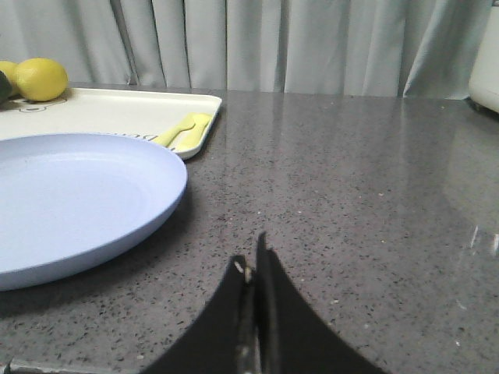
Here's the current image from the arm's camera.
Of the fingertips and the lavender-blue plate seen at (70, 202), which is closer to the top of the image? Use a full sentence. The lavender-blue plate seen at (70, 202) is nearer the top of the image than the fingertips.
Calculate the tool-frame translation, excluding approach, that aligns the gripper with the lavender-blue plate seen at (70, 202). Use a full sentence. The alignment correction needed for the lavender-blue plate seen at (70, 202) in the gripper's own frame is 150 millimetres to the left and 61 millimetres down.
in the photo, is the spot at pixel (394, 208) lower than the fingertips No.
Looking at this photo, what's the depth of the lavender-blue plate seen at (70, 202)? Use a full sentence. From where the picture was taken, the lavender-blue plate seen at (70, 202) is about 319 millimetres away.
